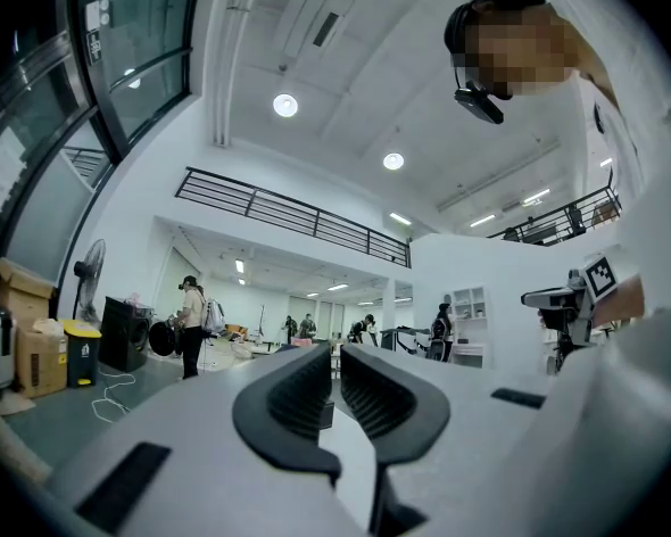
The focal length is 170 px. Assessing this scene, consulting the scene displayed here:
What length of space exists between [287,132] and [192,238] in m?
3.73

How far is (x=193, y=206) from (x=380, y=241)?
4583mm

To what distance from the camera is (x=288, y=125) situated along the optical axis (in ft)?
12.68

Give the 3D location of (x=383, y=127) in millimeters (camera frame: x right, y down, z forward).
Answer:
(1379, -3952, 3883)

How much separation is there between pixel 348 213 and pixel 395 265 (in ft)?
6.34

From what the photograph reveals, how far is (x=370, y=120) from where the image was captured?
370.3 centimetres

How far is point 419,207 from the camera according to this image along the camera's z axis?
5.96 meters

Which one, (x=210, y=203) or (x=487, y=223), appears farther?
(x=487, y=223)

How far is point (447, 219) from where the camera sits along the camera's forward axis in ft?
23.15

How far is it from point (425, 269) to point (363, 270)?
185.0 cm

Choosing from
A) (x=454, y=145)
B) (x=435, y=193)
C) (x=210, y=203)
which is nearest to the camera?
(x=210, y=203)

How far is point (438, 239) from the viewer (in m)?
4.17

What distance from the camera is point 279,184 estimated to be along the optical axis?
12.015ft

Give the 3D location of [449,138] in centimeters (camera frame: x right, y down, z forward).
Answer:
(340.7, -382.2, 373.0)

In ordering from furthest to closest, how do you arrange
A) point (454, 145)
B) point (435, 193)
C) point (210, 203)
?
point (435, 193)
point (454, 145)
point (210, 203)

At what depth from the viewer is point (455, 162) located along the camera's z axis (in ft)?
14.56

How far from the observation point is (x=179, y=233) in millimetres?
3117

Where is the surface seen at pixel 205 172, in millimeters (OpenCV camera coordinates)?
(-2761, -2019, 2784)

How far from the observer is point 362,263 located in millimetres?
4075

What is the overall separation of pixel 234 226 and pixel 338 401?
11.192 feet

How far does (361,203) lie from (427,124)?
9.909 ft

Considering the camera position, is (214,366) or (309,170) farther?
(309,170)

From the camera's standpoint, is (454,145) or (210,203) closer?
(210,203)
